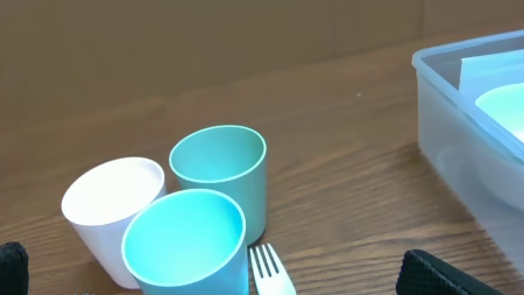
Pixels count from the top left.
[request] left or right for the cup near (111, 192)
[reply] left
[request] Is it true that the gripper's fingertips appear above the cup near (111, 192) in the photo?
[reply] no
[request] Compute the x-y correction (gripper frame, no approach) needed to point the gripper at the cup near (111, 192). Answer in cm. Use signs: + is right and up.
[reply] [-8.4, -10.7]
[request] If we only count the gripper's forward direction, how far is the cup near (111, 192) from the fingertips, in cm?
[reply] 17.7
